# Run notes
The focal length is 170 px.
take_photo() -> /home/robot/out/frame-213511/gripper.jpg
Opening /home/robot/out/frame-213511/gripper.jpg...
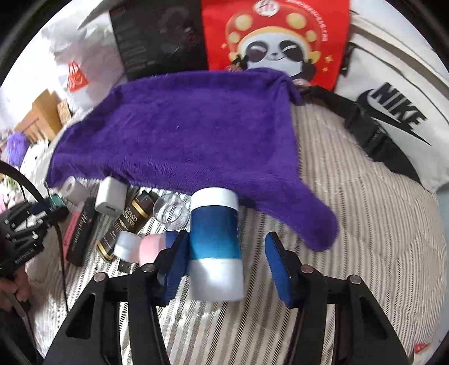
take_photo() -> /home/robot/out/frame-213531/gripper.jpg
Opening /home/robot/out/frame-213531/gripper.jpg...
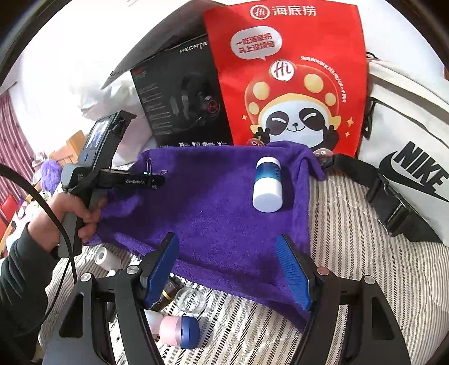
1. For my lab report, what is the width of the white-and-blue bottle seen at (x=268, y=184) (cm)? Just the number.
3.4
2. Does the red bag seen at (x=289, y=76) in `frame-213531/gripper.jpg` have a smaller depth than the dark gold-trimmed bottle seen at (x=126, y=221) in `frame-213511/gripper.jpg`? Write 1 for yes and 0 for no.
0
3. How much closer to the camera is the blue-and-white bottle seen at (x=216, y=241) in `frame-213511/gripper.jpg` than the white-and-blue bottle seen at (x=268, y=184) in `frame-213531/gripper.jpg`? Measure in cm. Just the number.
9.9
